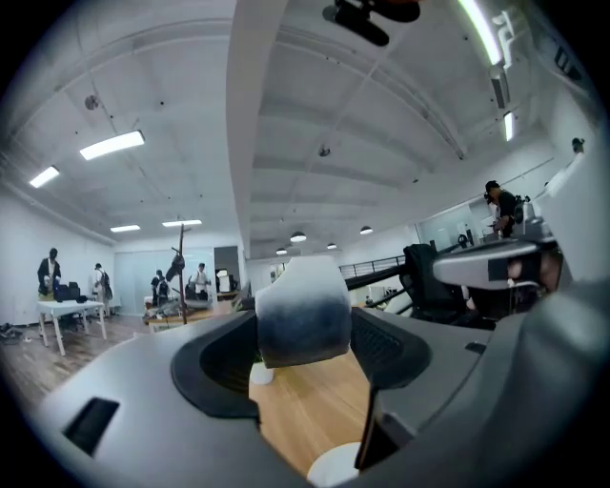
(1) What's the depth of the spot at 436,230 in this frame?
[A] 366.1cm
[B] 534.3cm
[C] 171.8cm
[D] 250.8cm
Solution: [B]
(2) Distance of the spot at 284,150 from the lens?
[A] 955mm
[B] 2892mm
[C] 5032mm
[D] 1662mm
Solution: [B]
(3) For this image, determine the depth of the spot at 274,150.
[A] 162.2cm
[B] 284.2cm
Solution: [B]
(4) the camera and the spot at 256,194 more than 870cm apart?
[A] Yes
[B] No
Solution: [B]
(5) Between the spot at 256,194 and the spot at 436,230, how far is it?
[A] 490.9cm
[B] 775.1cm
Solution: [B]
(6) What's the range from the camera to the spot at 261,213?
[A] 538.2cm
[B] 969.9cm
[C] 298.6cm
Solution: [A]
